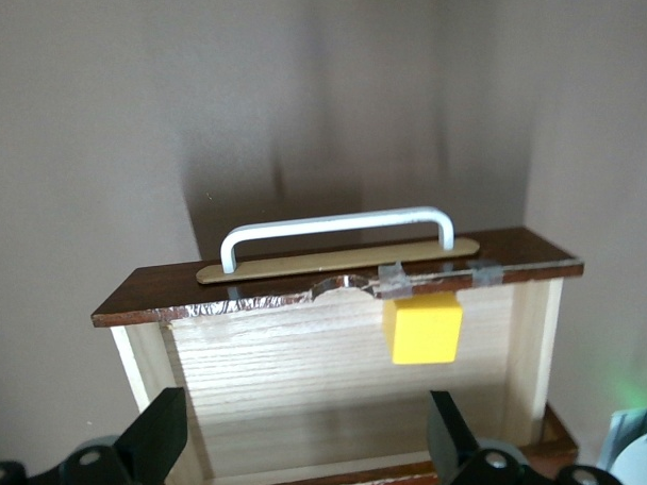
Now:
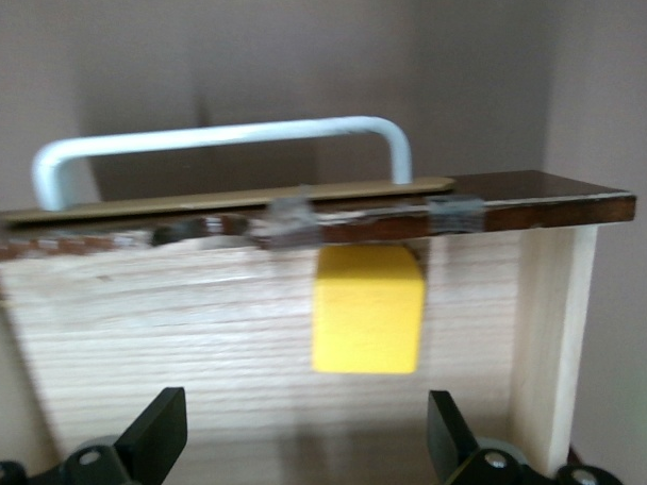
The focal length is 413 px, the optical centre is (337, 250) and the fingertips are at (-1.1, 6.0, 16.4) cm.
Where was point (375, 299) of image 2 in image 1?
[433, 320]
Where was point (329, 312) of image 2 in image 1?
[405, 329]
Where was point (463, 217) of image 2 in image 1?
[491, 278]
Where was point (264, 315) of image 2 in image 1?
[346, 326]
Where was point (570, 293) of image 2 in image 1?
[548, 310]
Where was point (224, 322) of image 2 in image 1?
[318, 332]
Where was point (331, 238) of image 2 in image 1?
[416, 292]
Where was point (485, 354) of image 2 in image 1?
[491, 344]
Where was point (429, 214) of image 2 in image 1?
[472, 277]
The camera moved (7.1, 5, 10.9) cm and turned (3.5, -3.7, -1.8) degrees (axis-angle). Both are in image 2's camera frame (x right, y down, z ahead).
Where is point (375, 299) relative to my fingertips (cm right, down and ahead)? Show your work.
In image 1: (433, 320)
Lens distortion: small
With the camera's turn undone = (433, 320) rotated by (-3.5, 3.7, 1.8) degrees = (460, 351)
Parallax in x = 460 − 375 = 85 px
Pixels from centre = 460 − 337 = 123 px
Depth = (focal length × move right − pixels from centre × move ahead) ÷ parallax = (413 × 7.1 − 123 × 10.9) ÷ 85 = (2932.3 − 1340.7) ÷ 85 = 1591.6 ÷ 85 = 18.7 cm
Right of the camera = (x − centre x) × depth ÷ focal length = (375 − 337) × 18.7 ÷ 413 = 1.7 cm
Down from the camera = (y − centre y) × depth ÷ focal length = (299 − 250) × 18.7 ÷ 413 = 2.2 cm
Offset = (right, down, depth) − fingertips = (1.7, 2.2, 18.7) − (-1.1, 6.0, 16.4) = (2.8, -3.8, 2.3) cm
Between the fingers? no
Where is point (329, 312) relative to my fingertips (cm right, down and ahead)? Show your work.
In image 1: (405, 329)
Lens distortion: small
With the camera's turn undone = (405, 329) rotated by (-3.5, 3.7, 1.8) degrees = (431, 359)
Parallax in x = 431 − 329 = 102 px
Pixels from centre = 431 − 337 = 94 px
Depth = (focal length × move right − pixels from centre × move ahead) ÷ parallax = (413 × 7.1 − 94 × 10.9) ÷ 102 = (2932.3 − 1024.6) ÷ 102 = 1907.7 ÷ 102 = 18.7 cm
Right of the camera = (x − centre x) × depth ÷ focal length = (329 − 337) × 18.7 ÷ 413 = -0.4 cm
Down from the camera = (y − centre y) × depth ÷ focal length = (312 − 250) × 18.7 ÷ 413 = 2.8 cm
Offset = (right, down, depth) − fingertips = (-0.4, 2.8, 18.7) − (-1.1, 6.0, 16.4) = (0.7, -3.2, 2.3) cm
Between the fingers? no
